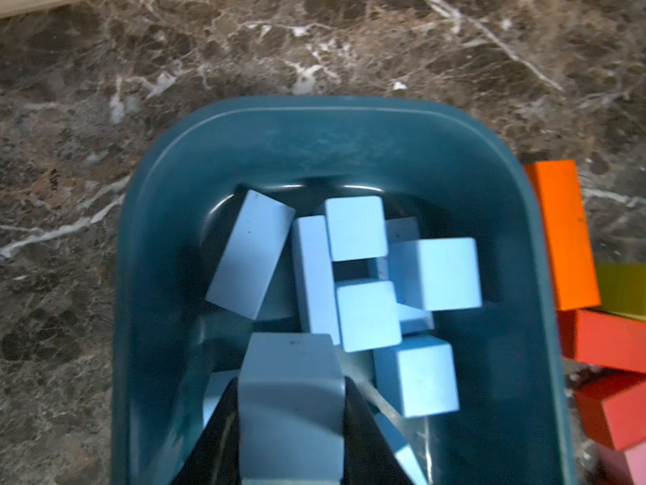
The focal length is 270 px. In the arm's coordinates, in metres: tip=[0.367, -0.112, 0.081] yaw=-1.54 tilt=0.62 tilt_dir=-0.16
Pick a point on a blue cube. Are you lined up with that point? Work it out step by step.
Blue cube: pixel (290, 381)
Where the gripper would land if lowered vertically: (285, 388)
Offset right in the image ≈ -0.002 m
Offset up in the image ≈ 0.009 m
Image right, in the arm's axes = (cos(yaw), sin(yaw)) = (cos(-1.54), sin(-1.54)) = (0.031, -1.000)
Image up, in the arm's axes = (-sin(yaw), cos(yaw)) = (1.000, 0.031)
Move = offset right × image right + offset up × image up = -0.002 × (0.031, -1.000) + 0.009 × (1.000, 0.031) = (0.009, 0.002) m
New position = tip + move = (0.367, -0.112) + (0.009, 0.002) = (0.376, -0.110) m
Distance to move = √(0.009² + 0.002²) = 0.009 m
Lined up (within 0.02 m)? 0.009 < 0.02, so yes
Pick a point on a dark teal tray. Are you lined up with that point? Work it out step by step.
Dark teal tray: pixel (306, 150)
Where the gripper would land if lowered vertically: (285, 388)
Offset right in the image ≈ 0.014 m
Offset up in the image ≈ 0.095 m
Image right, in the arm's axes = (cos(yaw), sin(yaw)) = (cos(-1.54), sin(-1.54)) = (0.031, -1.000)
Image up, in the arm's axes = (-sin(yaw), cos(yaw)) = (1.000, 0.031)
Move = offset right × image right + offset up × image up = 0.014 × (0.031, -1.000) + 0.095 × (1.000, 0.031) = (0.095, -0.011) m
New position = tip + move = (0.367, -0.112) + (0.095, -0.011) = (0.462, -0.123) m
Distance to move = √(0.095² + (-0.011)²) = 0.096 m
Lined up (within 0.02 m)? 0.096 ≥ 0.02, so no
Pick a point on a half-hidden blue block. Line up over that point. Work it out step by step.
Half-hidden blue block: pixel (263, 224)
Where the gripper would land if lowered vertically: (285, 388)
Offset right in the image ≈ -0.006 m
Offset up in the image ≈ 0.062 m
Image right, in the arm's axes = (cos(yaw), sin(yaw)) = (cos(-1.54), sin(-1.54)) = (0.031, -1.000)
Image up, in the arm's axes = (-sin(yaw), cos(yaw)) = (1.000, 0.031)
Move = offset right × image right + offset up × image up = -0.006 × (0.031, -1.000) + 0.062 × (1.000, 0.031) = (0.062, 0.008) m
New position = tip + move = (0.367, -0.112) + (0.062, 0.008) = (0.429, -0.104) m
Distance to move = √(0.062² + 0.008²) = 0.063 m
Lined up already (within 0.02 m)? 0.063 ≥ 0.02, so no
